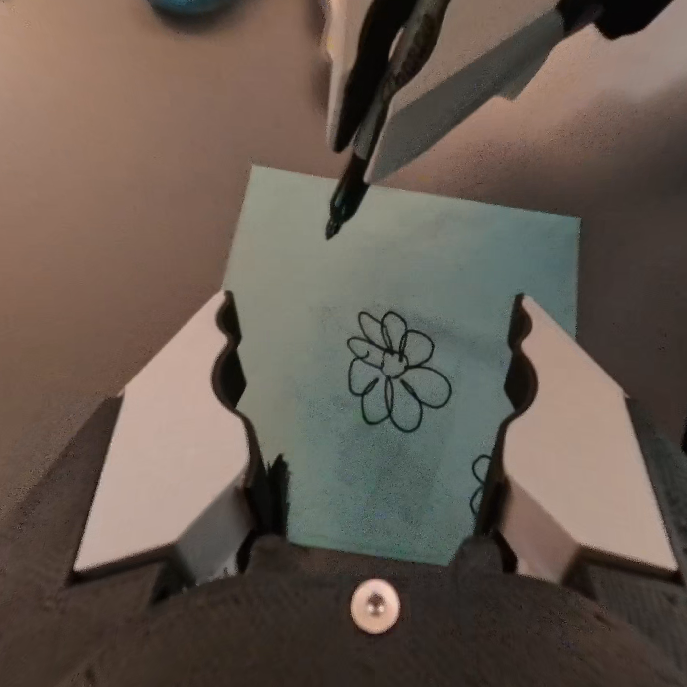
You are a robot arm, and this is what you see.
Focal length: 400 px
Does the spot at [341, 123] fall at a range of less than 80 mm from the camera? Write 1 for yes and 0 for no.
0
Of the spot at [169, 466] and the spot at [125, 183], which has the smaller depth?
Going with the spot at [169, 466].
What's the distance between the spot at [198, 90] and the spot at [48, 133]?
Just about 70 mm.
How far are the spot at [365, 241] and the spot at [341, 123] from each other?
The distance is about 61 mm.
How far back from the lens is the spot at [48, 133]?
The camera is 196 mm from the spot at [48, 133].
What's the additional depth of the spot at [198, 90] compared with the spot at [605, 396]?
About 116 mm further away.
Distance of the spot at [169, 466] relative to the spot at [125, 183]?
~163 mm
